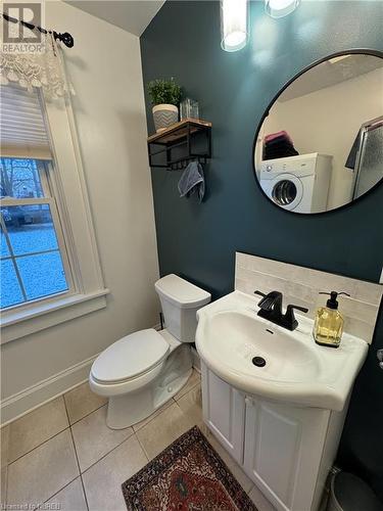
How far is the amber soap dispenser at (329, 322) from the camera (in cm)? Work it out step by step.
Edge pixels: (335, 291), (325, 346)
Physical span ~ 19.8 cm
Span in the image = sqrt((335 - 325)**2 + (346 - 291)**2) = 56 px
Focal length ~ 210 px
Depth = focal length * physical span / span in the image = 210 * 19.8 / 56 = 74.2 cm
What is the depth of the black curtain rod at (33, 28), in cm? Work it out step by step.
Edge pixels: (3, 13), (74, 43)
Physical span ~ 40.9 cm
Span in the image = sqrt((74 - 3)**2 + (43 - 13)**2) = 77 px
Depth = focal length * physical span / span in the image = 210 * 40.9 / 77 = 111.5 cm
